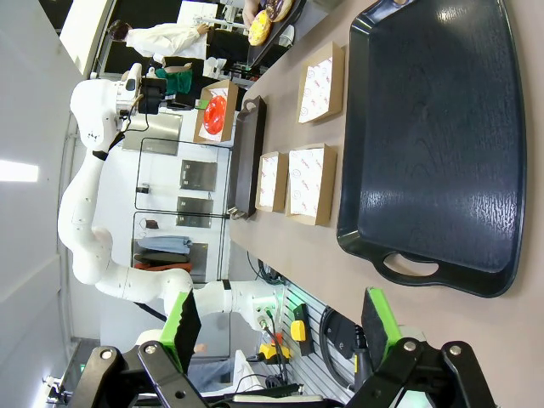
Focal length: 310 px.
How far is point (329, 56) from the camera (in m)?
0.519
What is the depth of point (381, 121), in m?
0.409
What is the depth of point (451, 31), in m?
0.282
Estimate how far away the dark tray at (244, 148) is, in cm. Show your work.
Actual size ≈ 39.1 cm
Opposite edges: (239, 216), (253, 99)
Size in pixels = sqrt((253 - 239)^2 + (216 - 99)^2) = 118 px
Depth = focal length * actual size / size in pixels = 310 * 39.1 / 118 = 102.7 cm
